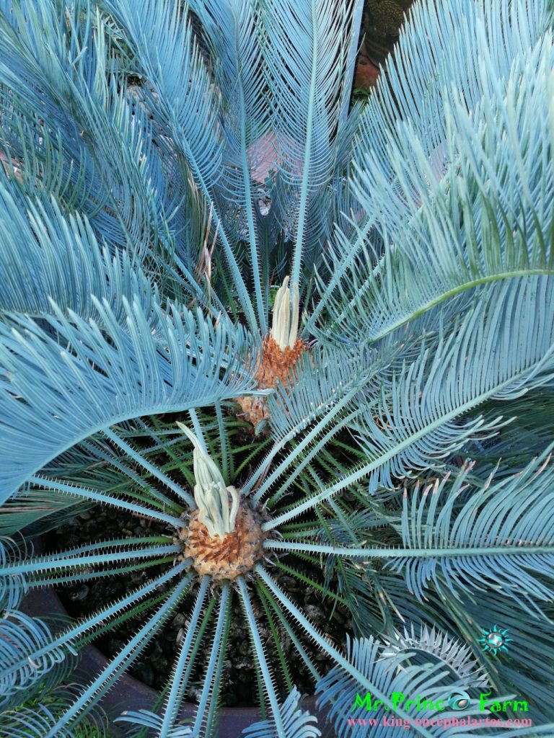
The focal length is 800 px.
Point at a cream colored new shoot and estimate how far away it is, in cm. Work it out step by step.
Location: (211, 492)
Edges: (182, 423), (226, 533)
Span in the image = √((226 - 182)² + (533 - 423)²) = 118 px
True span ≈ 15.7 cm
Distance from the camera = focal length · true span / span in the image = 800 · 15.7 / 118 = 106.4 cm
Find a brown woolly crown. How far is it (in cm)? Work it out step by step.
Location: (271, 375)
Edges: (247, 420), (297, 338)
Span in the image = √((297 - 247)² + (420 - 338)²) = 96 px
True span ≈ 15.3 cm
Distance from the camera = focal length · true span / span in the image = 800 · 15.3 / 96 = 127.5 cm
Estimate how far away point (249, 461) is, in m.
1.315
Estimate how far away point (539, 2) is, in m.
1.091
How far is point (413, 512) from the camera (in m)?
0.959
